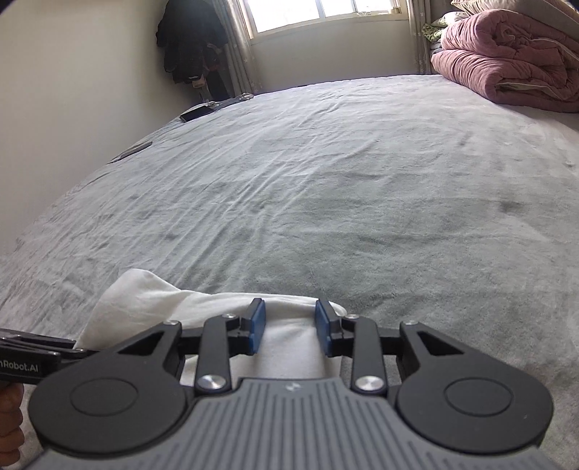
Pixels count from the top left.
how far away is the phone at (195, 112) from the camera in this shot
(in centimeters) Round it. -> Roughly 134cm from the viewpoint.
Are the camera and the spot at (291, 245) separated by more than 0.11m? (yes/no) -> yes
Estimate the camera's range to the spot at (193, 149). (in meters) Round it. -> About 0.61m.
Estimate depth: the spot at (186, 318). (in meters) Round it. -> It's about 0.15m away.
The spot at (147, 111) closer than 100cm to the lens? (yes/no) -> no
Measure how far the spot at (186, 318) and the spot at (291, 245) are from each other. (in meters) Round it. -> 0.11m or so.
